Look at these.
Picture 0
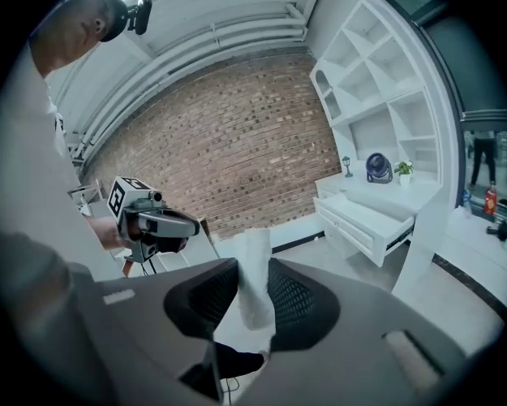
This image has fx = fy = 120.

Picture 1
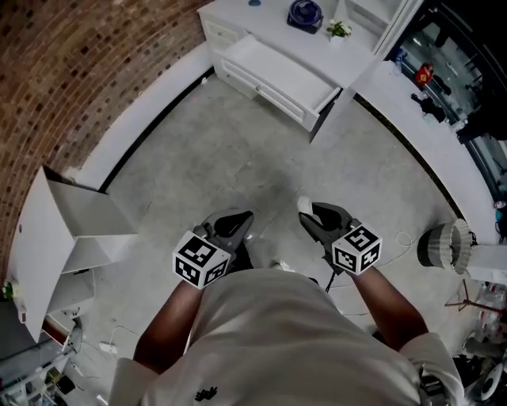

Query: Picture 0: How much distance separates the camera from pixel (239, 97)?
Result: Roughly 3.6 ft.
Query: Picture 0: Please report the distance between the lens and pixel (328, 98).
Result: Roughly 2.9 ft.
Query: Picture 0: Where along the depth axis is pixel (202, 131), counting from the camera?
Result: Roughly 3.9 ft.
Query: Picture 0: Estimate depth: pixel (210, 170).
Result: Roughly 4.3 ft.
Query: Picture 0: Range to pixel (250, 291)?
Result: Roughly 0.3 ft.
